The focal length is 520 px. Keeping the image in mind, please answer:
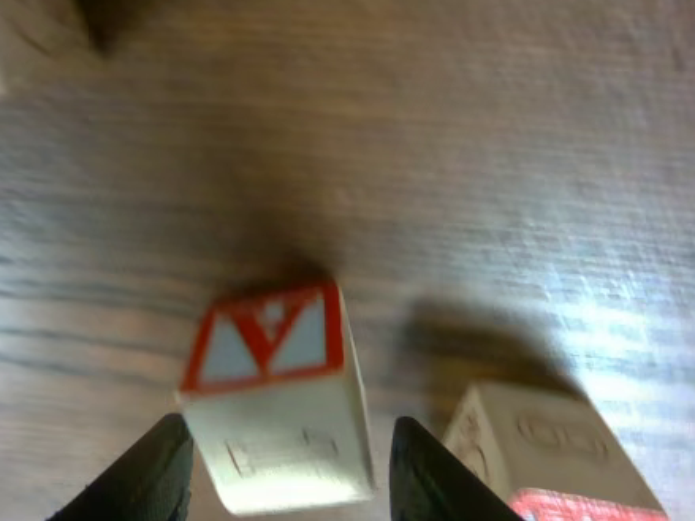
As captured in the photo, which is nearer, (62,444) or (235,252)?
(235,252)

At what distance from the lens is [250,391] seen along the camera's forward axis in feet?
0.29

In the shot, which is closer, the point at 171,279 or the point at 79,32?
the point at 79,32

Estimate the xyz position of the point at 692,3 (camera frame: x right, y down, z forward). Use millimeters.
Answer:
(57, -43, 92)

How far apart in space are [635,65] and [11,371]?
0.486 ft

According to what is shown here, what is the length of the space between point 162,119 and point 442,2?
2.13 inches

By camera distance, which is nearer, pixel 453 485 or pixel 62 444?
pixel 453 485

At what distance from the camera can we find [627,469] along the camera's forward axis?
11.1 cm

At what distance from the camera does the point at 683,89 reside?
0.323 ft

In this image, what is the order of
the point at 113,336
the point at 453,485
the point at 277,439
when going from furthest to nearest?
the point at 113,336 > the point at 277,439 > the point at 453,485

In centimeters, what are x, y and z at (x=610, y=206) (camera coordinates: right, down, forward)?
(5.1, -1.1, 10.8)

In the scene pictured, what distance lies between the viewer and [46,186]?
0.321 feet

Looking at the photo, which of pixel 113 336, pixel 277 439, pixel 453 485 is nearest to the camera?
pixel 453 485

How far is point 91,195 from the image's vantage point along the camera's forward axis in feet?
0.33

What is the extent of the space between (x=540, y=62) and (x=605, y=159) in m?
0.02

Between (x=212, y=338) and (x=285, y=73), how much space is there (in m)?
0.05

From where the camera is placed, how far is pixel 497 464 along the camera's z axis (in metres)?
0.10

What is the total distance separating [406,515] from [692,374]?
83 millimetres

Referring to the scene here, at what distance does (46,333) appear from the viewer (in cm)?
11.3

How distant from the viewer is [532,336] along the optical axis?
0.12 m

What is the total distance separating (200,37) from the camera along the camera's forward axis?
0.288 ft

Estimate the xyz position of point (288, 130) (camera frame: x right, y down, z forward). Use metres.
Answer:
(-0.011, -0.025, 0.096)
